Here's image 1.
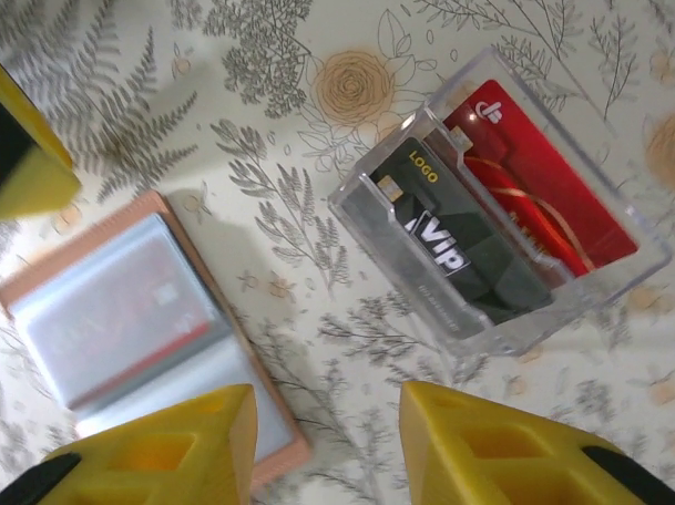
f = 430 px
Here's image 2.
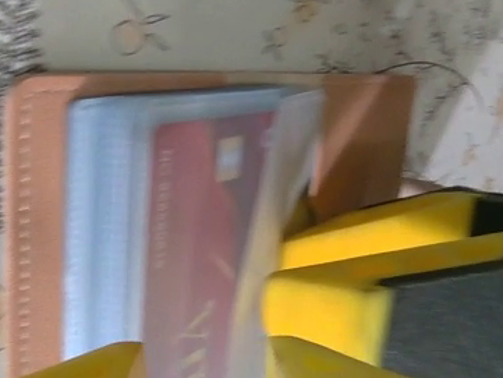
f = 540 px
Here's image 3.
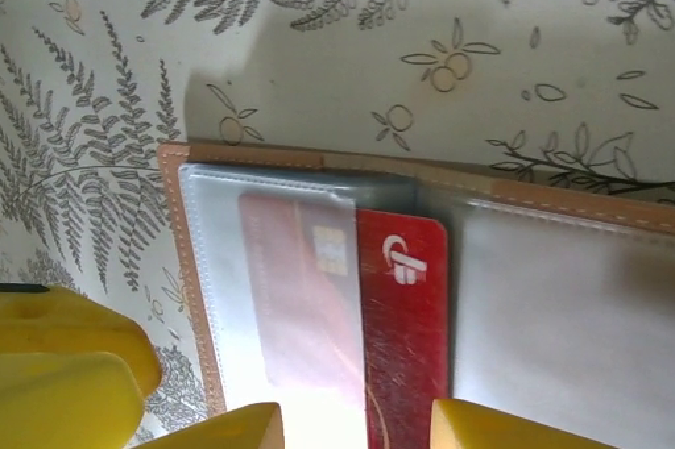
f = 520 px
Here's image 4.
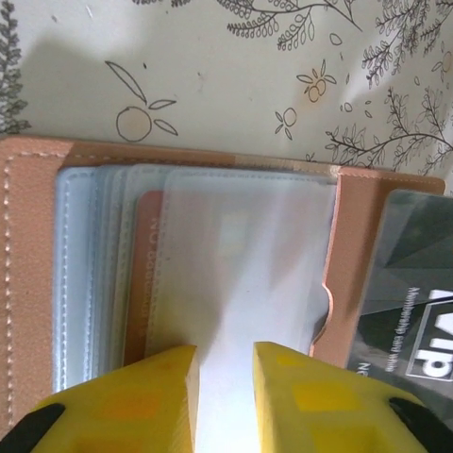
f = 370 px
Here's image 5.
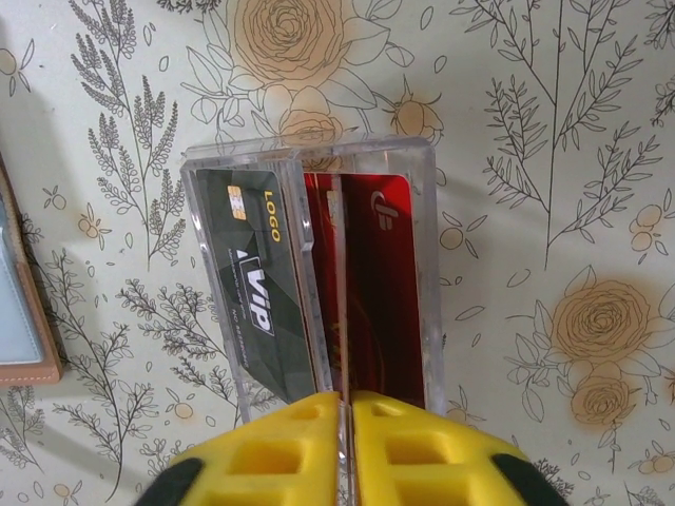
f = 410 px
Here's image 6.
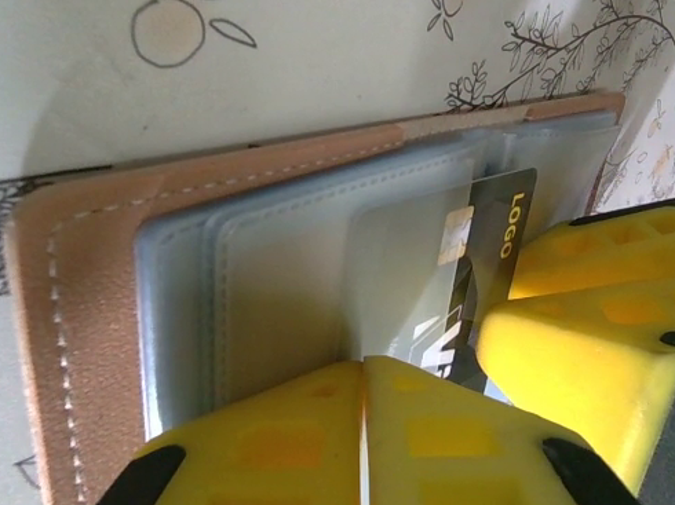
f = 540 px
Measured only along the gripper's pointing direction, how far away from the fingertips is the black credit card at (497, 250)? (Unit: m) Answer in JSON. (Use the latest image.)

{"result_m": 0.031}

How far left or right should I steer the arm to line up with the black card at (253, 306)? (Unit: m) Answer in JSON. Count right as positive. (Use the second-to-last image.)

{"right_m": -0.032}

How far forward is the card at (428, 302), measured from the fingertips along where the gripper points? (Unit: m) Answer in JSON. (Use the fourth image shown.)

{"result_m": 0.023}

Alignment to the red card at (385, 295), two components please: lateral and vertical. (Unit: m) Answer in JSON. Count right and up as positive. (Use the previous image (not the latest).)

{"right_m": 0.012, "up_m": 0.012}

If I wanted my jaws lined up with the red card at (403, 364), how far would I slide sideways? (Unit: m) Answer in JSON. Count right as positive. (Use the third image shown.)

{"right_m": 0.011}

